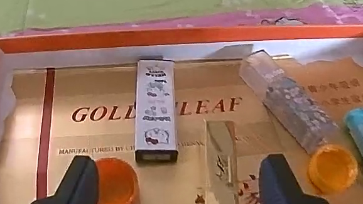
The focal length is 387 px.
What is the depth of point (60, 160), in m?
0.217
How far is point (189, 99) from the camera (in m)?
0.261
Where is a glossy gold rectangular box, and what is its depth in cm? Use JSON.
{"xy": [221, 172], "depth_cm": 20.2}
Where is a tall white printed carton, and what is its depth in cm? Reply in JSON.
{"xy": [157, 112], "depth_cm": 23.4}
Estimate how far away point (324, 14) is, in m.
0.343
